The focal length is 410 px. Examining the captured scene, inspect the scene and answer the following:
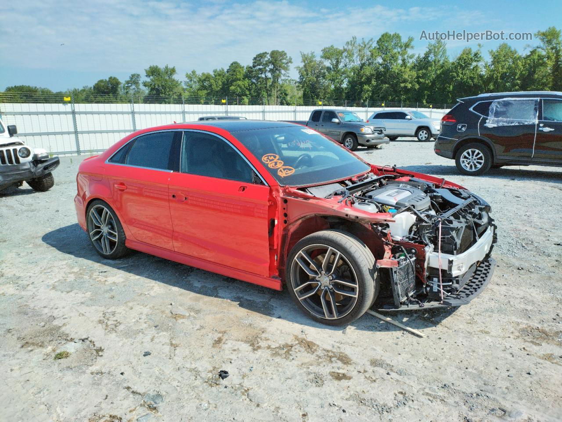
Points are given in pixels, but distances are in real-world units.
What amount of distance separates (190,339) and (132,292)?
3.99ft

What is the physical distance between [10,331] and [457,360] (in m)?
3.61

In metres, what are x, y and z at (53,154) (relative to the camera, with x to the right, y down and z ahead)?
(-9.71, -2.43, 17.59)

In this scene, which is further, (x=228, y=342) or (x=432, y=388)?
(x=228, y=342)

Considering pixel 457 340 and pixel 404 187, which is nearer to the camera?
pixel 457 340

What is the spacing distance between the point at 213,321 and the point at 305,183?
1467 millimetres

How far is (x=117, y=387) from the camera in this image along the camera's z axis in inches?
108

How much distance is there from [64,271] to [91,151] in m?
15.9

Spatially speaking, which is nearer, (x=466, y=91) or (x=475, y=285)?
(x=475, y=285)

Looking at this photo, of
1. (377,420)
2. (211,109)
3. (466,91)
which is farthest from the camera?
(466,91)

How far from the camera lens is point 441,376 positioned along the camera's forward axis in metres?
2.80

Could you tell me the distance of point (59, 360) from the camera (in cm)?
307

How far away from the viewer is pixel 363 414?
2.46 meters

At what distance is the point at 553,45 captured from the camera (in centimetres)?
5825

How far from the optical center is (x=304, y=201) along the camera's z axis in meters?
3.40

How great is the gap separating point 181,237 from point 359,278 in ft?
6.41

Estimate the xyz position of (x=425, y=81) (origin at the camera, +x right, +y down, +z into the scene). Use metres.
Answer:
(22.35, -20.03, 63.78)

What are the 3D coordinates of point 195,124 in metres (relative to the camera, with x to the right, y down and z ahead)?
(-0.90, -0.91, 4.34)

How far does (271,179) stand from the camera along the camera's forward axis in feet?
11.9

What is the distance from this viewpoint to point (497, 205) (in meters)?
7.00

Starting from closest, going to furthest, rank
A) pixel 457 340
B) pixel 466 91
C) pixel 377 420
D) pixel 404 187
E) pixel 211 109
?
pixel 377 420 → pixel 457 340 → pixel 404 187 → pixel 211 109 → pixel 466 91

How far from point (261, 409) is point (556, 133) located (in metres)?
9.06

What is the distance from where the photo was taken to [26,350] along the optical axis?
322 cm
